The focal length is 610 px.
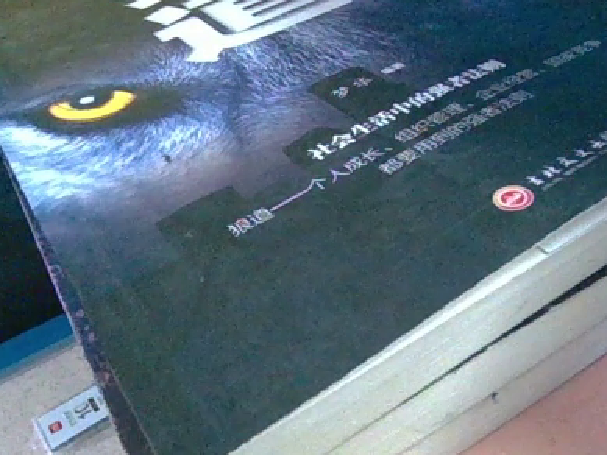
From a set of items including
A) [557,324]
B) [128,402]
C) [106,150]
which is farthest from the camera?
[106,150]

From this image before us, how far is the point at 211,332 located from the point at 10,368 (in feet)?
2.29

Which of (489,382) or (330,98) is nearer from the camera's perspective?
(489,382)

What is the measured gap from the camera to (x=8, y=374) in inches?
26.93

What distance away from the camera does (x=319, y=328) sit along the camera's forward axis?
8.6cm

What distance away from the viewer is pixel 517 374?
104 millimetres

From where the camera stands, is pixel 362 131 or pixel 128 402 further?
pixel 362 131

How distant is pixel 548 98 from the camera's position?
0.12m

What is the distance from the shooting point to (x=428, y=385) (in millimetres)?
90

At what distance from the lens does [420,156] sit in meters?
0.11

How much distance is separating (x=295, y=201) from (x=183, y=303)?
0.03 meters

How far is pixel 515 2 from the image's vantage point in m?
0.15

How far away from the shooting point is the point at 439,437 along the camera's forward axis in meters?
0.10

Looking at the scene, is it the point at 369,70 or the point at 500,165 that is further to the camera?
the point at 369,70

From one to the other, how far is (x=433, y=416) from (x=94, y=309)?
0.06 meters

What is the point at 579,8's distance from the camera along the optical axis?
0.472ft

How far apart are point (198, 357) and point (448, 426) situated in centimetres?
4.5

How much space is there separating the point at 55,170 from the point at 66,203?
0.042 ft

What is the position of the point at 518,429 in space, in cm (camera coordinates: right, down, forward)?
(4.1, 3.8, 11.1)

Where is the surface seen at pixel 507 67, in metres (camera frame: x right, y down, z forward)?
(0.043, -0.033, 0.128)

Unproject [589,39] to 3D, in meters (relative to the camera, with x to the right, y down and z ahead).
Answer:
(0.062, -0.041, 0.133)

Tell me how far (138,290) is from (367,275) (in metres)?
0.04

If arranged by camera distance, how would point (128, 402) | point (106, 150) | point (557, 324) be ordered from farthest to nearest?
point (106, 150)
point (557, 324)
point (128, 402)
